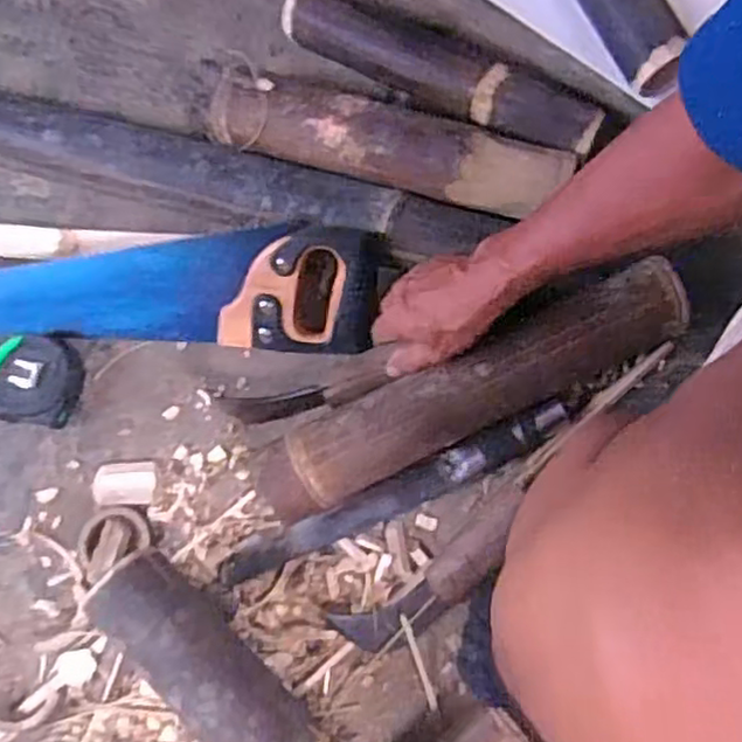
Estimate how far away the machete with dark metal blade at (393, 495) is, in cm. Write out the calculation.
Opposite edges: (215, 579), (569, 416)
Real size across the view ≈ 34.0 cm
Size in pixels = √((569 - 215)² + (579 - 416)²) = 390 px
Focal length ≈ 770 px
Distance from the camera = focal length × real size / size in pixels = 770 × 34.0 / 390 = 67.1 cm
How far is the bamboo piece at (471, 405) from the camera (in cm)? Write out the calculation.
Opposite edges: (258, 494), (683, 287)
Real size across the view ≈ 39.6 cm
Size in pixels = √((683 - 258)² + (494 - 287)²) = 473 px
Distance from the camera = focal length × real size / size in pixels = 770 × 39.6 / 473 = 64.5 cm
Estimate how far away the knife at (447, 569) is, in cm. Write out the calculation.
Opposite edges: (328, 627), (528, 471)
Real size across the view ≈ 21.6 cm
Size in pixels = √((528 - 328)² + (627 - 471)²) = 254 px
Distance from the camera = focal length × real size / size in pixels = 770 × 21.6 / 254 = 65.5 cm
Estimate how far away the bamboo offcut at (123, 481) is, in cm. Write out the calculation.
Opposite edges: (91, 484), (156, 484)
Real size across the view ≈ 6.0 cm
Size in pixels = 156 - 91 = 65 px
Distance from the camera = focal length × real size / size in pixels = 770 × 6.0 / 65 = 71.1 cm
